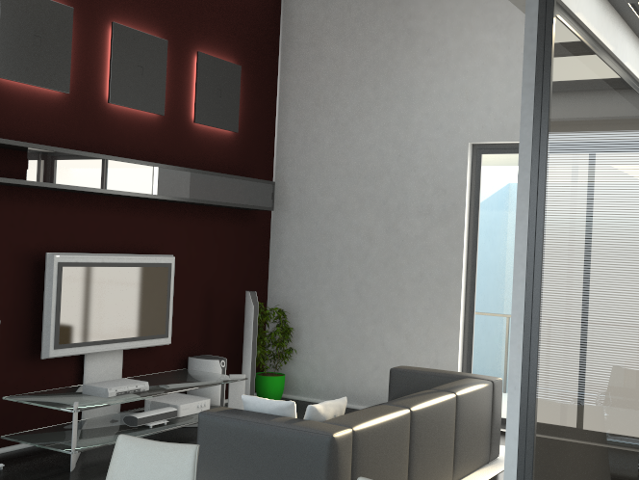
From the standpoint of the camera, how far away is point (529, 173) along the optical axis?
322 cm

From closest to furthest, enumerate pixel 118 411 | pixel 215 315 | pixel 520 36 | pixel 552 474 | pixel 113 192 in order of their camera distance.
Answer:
1. pixel 552 474
2. pixel 113 192
3. pixel 118 411
4. pixel 520 36
5. pixel 215 315

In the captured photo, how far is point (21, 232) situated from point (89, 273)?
0.63 meters

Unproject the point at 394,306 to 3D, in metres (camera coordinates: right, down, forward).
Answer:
(0.75, 0.66, 8.54)

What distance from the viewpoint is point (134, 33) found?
7368 millimetres

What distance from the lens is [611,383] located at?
3.05m

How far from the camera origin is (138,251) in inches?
299

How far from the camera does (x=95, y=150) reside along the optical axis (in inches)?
280

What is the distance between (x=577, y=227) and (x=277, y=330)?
579 centimetres

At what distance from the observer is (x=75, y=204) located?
6951mm

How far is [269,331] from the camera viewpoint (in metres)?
9.31

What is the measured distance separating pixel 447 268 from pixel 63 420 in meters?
3.76

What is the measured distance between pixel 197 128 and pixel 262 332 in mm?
2150

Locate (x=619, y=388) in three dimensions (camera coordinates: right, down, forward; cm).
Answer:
(108, 53, 303)

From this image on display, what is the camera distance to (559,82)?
3177 millimetres

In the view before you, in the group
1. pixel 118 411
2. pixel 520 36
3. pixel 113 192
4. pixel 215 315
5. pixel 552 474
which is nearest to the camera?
pixel 552 474

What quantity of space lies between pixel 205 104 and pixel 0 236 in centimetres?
259

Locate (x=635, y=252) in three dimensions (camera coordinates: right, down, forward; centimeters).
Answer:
(113, 4, 302)

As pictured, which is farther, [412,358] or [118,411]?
[412,358]

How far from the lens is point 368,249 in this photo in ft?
28.6

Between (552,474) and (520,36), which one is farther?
(520,36)

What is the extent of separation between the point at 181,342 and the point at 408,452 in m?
3.40
